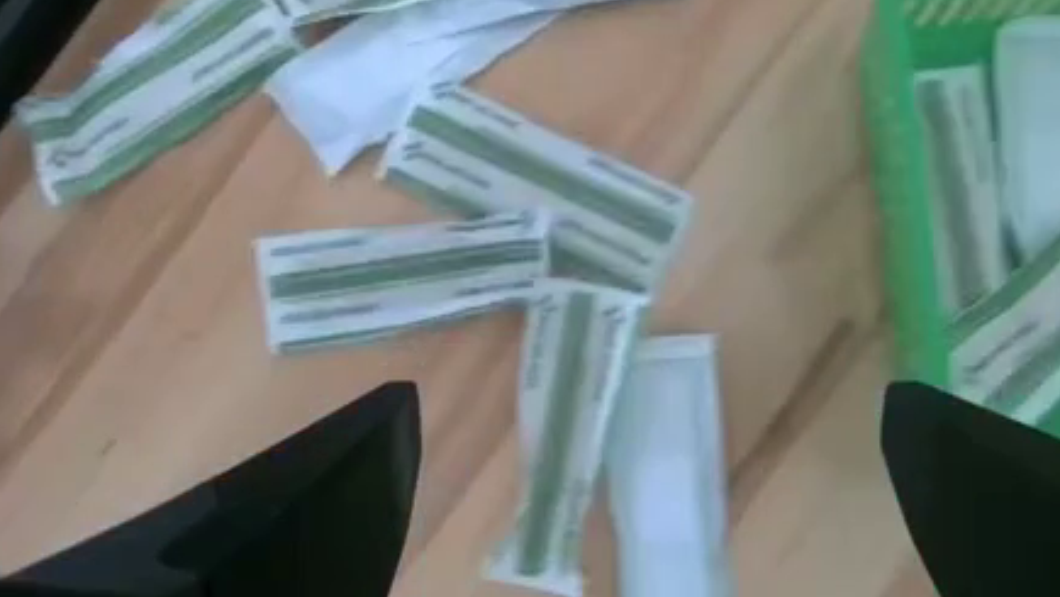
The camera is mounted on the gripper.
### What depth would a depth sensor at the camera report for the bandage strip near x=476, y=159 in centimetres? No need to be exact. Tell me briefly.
Roughly 23 cm.

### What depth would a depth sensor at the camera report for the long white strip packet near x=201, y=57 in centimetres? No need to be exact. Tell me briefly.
Roughly 23 cm.

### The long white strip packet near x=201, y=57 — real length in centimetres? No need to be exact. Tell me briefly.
Approximately 8 cm.

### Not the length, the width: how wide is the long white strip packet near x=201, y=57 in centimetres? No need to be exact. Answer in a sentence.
That'd be about 3 cm.

